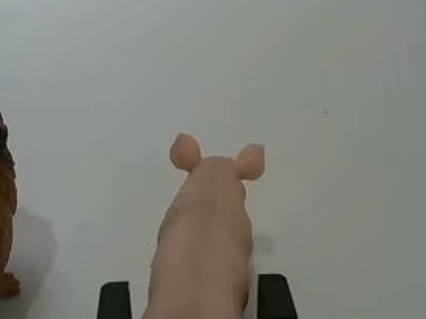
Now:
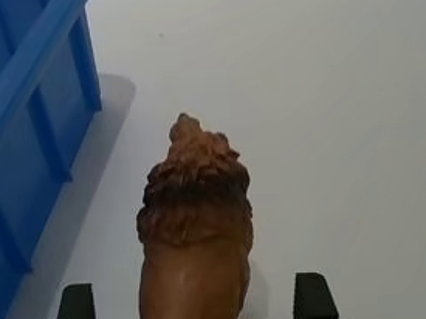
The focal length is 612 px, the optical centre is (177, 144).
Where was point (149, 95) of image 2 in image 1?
out of view
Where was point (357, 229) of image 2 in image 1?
[154, 194]
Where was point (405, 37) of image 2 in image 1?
[240, 20]
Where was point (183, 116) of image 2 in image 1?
out of view
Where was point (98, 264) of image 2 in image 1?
out of view
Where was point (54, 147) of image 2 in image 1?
out of view
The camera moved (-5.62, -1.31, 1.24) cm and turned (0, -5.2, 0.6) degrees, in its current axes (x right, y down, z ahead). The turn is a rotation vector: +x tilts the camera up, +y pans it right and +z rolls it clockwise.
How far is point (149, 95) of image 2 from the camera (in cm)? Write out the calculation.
Match in image 1: out of view, so can't triangulate
Depth by eye ≈ 30.7 cm
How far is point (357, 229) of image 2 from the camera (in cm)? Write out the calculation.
Match in image 1: (154, 194)
Lens distortion: small
Corrected for the turn = (154, 194) rotated by (0, 5.2, -0.6) degrees = (210, 194)
Parallax in x = 210 - 357 = -147 px
Pixels from centre = 210 - 177 = 33 px
Depth = (focal length * move right - pixels from centre * move ahead) / parallax = (612 * (-5.62) - 33 * 1.24) / (-147) = (-3439.44 - 40.92) / (-147) = -3480.36 / (-147) = 23.7 cm
